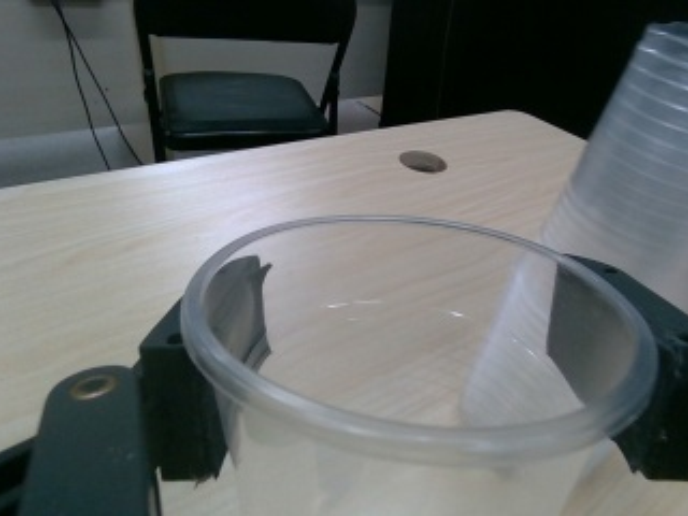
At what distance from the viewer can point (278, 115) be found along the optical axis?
1.130m

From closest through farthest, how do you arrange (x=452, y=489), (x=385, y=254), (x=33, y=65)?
(x=452, y=489), (x=385, y=254), (x=33, y=65)

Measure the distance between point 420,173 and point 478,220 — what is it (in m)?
0.089

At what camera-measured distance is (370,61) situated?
1.828 m

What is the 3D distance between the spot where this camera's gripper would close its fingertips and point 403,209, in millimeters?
288

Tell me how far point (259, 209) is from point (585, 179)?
260 millimetres

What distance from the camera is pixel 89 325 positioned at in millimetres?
261

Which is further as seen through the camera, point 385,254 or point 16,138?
point 16,138

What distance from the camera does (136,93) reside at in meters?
1.315

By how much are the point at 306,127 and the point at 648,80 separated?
1053 mm

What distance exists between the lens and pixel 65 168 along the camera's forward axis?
4.069 ft

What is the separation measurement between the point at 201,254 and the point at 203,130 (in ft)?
2.638

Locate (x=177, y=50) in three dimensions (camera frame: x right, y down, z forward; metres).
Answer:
(-0.475, -0.594, 1.349)

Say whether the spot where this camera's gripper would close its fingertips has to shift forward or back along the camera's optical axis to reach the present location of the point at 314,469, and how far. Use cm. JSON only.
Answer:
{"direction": "back", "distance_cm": 5.4}

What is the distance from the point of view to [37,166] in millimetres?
1223

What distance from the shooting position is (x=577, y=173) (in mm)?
165

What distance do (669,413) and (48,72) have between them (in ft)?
4.845

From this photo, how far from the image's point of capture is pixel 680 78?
12.9cm

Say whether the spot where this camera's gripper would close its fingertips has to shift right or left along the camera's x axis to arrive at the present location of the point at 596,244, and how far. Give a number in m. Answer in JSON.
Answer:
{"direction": "right", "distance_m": 0.073}

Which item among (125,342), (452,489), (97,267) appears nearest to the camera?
(452,489)

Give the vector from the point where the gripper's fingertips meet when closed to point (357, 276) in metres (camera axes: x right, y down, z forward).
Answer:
(-0.010, -0.002, 0.024)

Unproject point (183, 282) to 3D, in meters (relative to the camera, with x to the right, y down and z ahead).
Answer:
(-0.100, 0.015, 0.297)

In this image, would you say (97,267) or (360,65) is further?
(360,65)

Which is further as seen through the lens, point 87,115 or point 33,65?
point 87,115

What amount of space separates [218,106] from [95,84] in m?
0.395

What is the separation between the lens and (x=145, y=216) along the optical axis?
350 mm

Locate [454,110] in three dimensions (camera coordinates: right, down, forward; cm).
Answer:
(37.0, -49.1, 153.9)
